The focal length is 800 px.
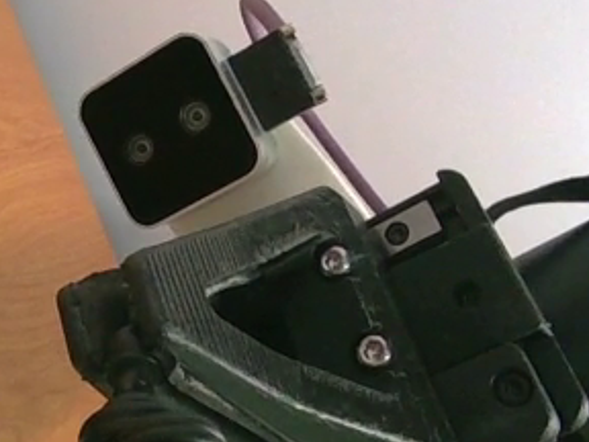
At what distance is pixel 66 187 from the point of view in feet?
2.129

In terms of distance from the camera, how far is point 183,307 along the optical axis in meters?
0.125

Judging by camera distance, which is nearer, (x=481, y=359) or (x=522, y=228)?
(x=481, y=359)

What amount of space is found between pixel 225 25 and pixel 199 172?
0.562 meters

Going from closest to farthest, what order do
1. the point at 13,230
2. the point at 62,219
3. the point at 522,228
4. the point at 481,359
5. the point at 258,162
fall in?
1. the point at 481,359
2. the point at 258,162
3. the point at 13,230
4. the point at 62,219
5. the point at 522,228

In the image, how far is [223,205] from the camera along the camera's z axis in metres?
0.216

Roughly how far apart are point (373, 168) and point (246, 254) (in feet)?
1.989

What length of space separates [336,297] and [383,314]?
0.035 ft

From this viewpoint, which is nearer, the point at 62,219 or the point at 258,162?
the point at 258,162

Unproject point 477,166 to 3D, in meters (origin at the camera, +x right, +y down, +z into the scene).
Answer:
(0.158, -0.047, 0.739)

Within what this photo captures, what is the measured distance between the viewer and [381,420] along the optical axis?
15.1 centimetres

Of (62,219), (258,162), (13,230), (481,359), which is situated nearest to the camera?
(481,359)

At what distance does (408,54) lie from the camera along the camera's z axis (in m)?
0.740

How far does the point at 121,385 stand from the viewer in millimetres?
117

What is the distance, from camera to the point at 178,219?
21.7 centimetres

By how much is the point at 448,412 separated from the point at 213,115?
94 mm

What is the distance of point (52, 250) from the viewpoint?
56.8cm

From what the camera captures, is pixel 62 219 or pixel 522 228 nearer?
pixel 62 219

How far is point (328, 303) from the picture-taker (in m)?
0.170

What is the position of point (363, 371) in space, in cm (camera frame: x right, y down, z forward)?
(1.3, 3.0, 16.4)

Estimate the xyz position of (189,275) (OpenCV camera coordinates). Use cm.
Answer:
(-1.8, 0.9, 13.1)

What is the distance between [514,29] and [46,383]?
0.502 m

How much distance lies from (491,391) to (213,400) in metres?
0.065
